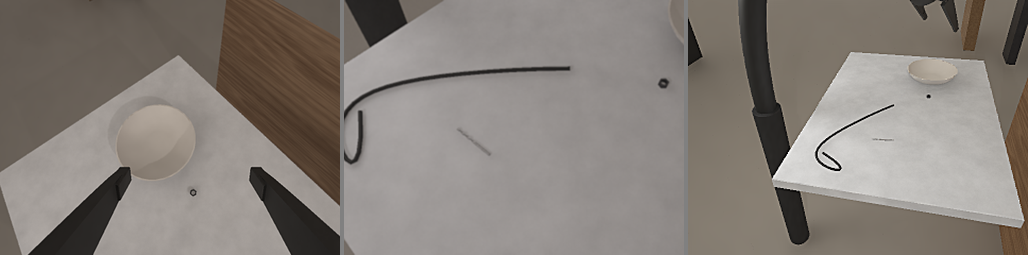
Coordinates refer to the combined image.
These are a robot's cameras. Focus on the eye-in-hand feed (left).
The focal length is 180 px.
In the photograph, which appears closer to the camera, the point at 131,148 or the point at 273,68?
the point at 131,148

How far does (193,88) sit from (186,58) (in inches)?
41.37

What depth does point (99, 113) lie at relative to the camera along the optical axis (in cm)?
49.9

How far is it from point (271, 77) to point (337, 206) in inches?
14.70

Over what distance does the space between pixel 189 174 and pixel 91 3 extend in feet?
7.224

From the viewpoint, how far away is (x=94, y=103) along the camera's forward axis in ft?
4.598

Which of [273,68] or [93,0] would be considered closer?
[273,68]

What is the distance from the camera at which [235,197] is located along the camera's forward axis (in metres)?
0.354

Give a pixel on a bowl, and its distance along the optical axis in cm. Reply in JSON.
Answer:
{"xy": [155, 142], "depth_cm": 43.2}

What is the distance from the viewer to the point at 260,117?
0.694m

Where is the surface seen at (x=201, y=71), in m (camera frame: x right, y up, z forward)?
(0.245, 0.419, 1.364)

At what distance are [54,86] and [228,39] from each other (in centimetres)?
144.8

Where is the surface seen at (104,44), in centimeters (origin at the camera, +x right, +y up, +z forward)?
(-55.5, 71.3, 165.3)

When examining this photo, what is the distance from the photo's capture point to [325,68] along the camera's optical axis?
0.379 metres

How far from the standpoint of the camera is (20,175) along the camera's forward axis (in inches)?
18.15

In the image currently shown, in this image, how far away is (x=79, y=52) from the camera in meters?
1.662

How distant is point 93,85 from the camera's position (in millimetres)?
1477
